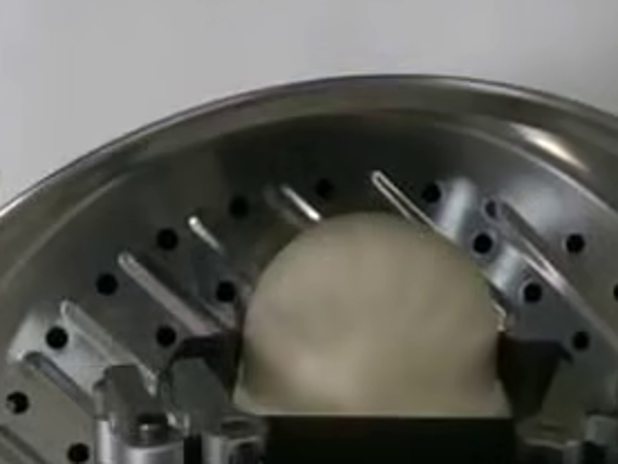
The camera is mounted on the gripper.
Q: Tell me if the point at (68, 48) is beyond 20 in from the camera. Answer in JSON.
A: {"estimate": false}
Q: is the smooth cream-white baozi @ (361, 319) further away than 6.9 in from cam
Answer in JSON.
A: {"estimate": true}
Q: Quick one: depth of the point at (399, 382)? Answer in inches. Answer in JSON.
A: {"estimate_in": 8.8}
Q: am i right that the point at (314, 7) is further from camera than the point at (296, 216)
Answer in JSON.
A: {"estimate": true}
